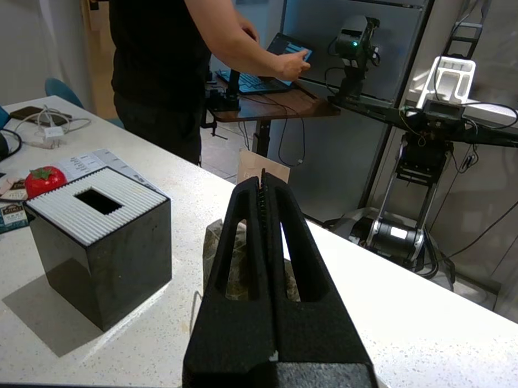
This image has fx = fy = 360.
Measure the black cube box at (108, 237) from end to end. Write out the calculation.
Real size ≈ 20.3 cm
Opposite edges: (83, 177), (136, 306)
Apparent size = sqrt((136 - 83)^2 + (306 - 177)^2) = 139 px
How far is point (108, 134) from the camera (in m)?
1.023
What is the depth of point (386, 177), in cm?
160.7
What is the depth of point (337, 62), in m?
1.499
